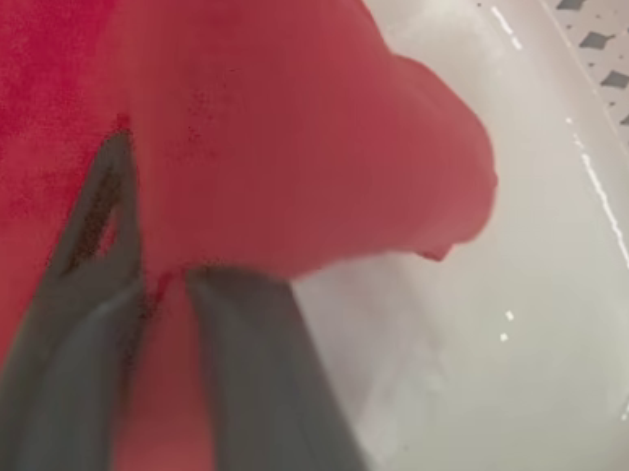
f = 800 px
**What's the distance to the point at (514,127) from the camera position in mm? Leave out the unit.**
256

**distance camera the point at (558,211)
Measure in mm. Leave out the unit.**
264

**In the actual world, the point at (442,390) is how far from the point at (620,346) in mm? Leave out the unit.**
58

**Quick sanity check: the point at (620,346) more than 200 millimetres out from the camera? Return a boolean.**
True

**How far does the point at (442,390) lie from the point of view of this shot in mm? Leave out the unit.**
265

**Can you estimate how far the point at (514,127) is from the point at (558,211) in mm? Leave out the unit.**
30

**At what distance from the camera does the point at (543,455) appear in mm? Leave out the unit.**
275

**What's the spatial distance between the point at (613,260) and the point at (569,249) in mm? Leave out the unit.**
15

